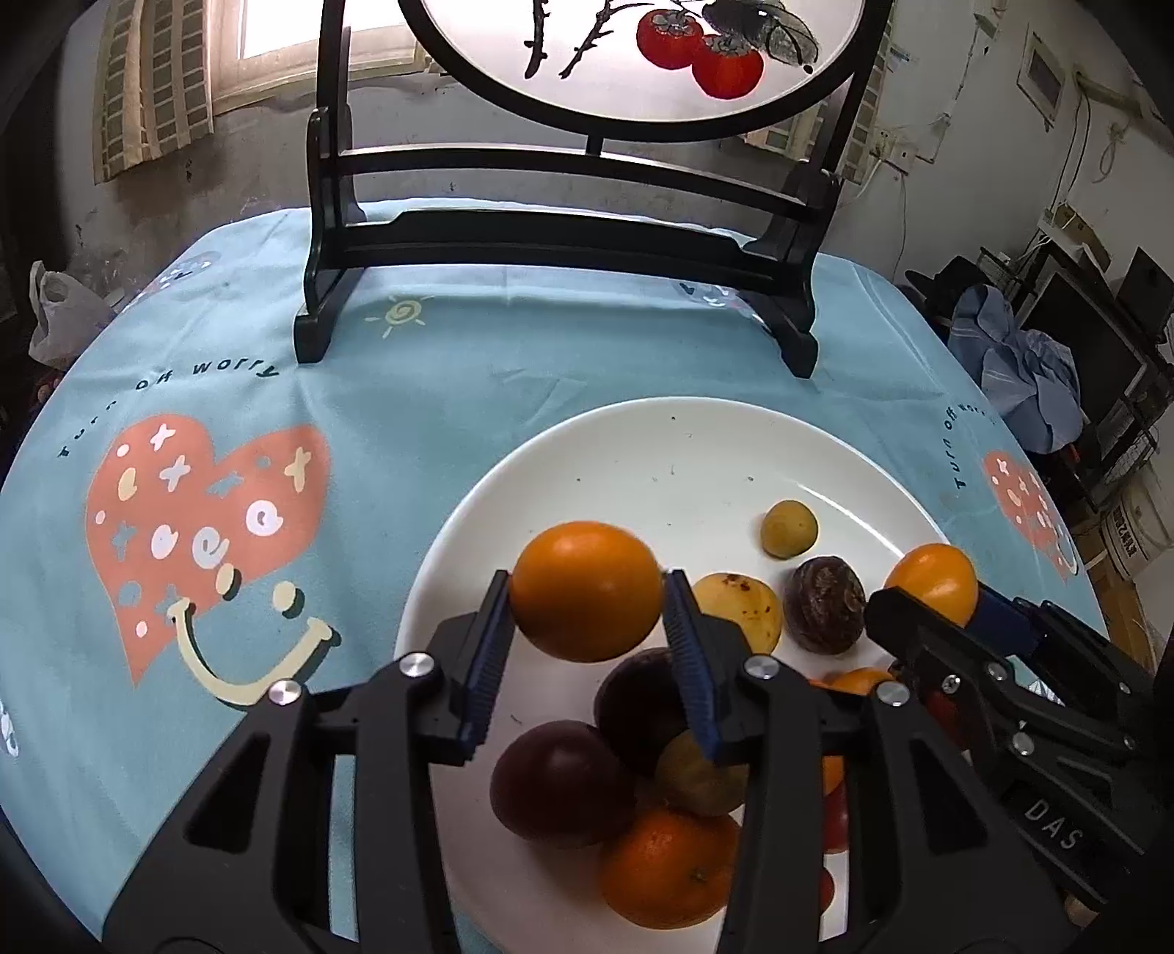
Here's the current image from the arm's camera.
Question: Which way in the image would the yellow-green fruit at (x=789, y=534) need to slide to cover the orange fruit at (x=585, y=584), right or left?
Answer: left

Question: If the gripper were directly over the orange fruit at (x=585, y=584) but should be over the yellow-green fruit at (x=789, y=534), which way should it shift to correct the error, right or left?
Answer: right

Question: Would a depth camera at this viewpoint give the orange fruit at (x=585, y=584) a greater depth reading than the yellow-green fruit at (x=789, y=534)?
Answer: no

